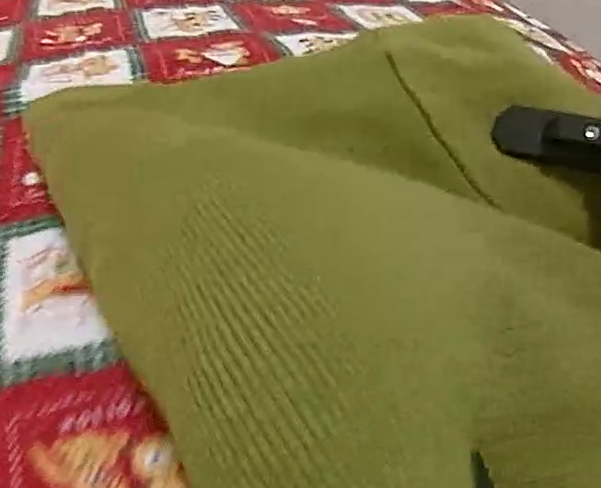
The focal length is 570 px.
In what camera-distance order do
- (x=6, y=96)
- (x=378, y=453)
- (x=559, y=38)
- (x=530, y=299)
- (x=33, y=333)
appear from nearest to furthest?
(x=378, y=453)
(x=530, y=299)
(x=33, y=333)
(x=6, y=96)
(x=559, y=38)

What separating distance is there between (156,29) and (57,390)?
0.340 m

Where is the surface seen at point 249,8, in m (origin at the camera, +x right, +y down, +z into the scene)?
(-0.049, -0.217, 0.485)

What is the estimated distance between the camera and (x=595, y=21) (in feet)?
3.980

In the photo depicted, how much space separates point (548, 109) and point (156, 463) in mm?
178

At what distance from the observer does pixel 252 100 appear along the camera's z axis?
231mm

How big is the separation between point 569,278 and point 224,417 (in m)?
0.115

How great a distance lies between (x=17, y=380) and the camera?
6.96 inches

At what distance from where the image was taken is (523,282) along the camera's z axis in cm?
15.3

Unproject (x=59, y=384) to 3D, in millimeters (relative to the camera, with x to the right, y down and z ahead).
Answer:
(-84, 46, 178)

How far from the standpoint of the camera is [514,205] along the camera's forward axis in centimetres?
19.2

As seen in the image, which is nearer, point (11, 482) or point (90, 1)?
point (11, 482)

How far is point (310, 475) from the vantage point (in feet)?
0.296

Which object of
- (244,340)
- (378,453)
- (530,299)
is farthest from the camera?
(530,299)

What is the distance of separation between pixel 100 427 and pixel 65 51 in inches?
12.68

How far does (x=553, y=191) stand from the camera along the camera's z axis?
18.8 cm

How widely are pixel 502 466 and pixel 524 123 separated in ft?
0.396

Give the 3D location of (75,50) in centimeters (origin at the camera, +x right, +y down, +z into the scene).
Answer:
(-17.0, -15.1, 38.7)

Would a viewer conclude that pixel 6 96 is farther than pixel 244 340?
Yes

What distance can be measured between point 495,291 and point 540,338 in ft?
0.059

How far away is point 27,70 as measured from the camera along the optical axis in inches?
14.09

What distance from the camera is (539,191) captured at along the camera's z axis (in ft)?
0.623

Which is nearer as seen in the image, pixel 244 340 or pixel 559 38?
pixel 244 340
